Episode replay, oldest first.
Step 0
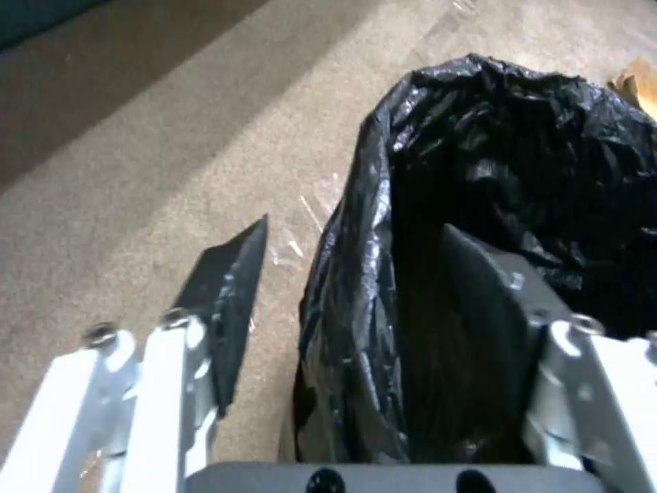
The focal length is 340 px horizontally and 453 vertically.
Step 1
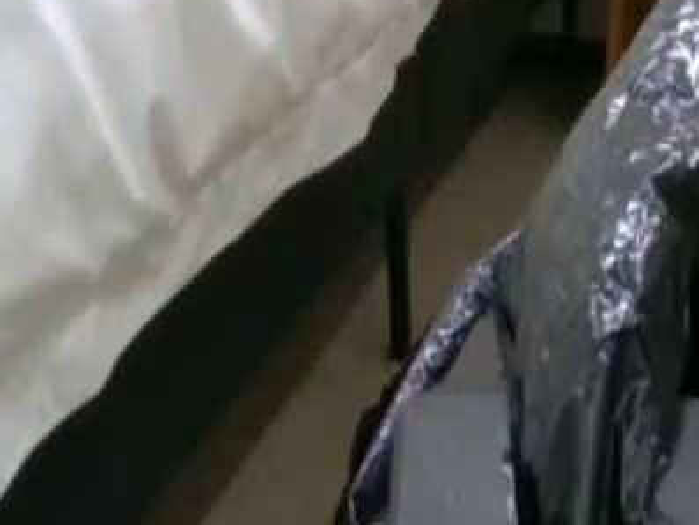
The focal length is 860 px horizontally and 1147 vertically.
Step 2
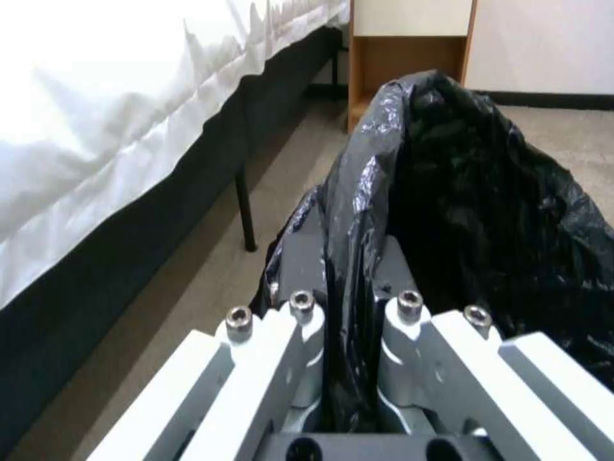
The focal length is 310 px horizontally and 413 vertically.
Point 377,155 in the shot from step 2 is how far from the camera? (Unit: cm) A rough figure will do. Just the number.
11
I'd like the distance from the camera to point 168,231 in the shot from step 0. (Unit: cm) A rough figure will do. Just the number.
43
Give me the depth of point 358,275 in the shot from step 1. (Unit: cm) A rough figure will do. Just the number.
119
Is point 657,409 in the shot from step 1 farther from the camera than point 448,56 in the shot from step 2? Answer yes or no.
No.
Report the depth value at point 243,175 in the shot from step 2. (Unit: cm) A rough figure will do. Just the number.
71
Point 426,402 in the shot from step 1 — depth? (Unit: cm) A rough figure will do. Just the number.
12
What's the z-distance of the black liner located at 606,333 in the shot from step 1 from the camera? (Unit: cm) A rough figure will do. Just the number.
10
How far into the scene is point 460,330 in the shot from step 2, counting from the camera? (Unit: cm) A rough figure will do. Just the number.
8
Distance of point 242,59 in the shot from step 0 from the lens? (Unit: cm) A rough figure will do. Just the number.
60
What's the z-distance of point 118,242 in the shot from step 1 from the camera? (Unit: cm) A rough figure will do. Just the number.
41
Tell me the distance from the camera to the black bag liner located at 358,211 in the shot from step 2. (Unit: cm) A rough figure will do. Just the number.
10
